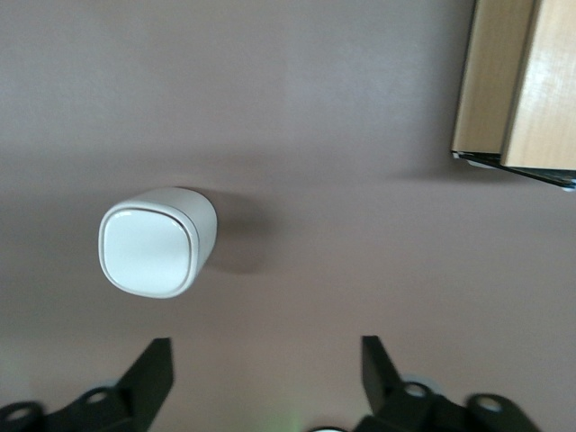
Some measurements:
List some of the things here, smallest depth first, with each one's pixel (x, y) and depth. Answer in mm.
light wooden box: [517, 102], 353 mm
white plastic container: [154, 243], 441 mm

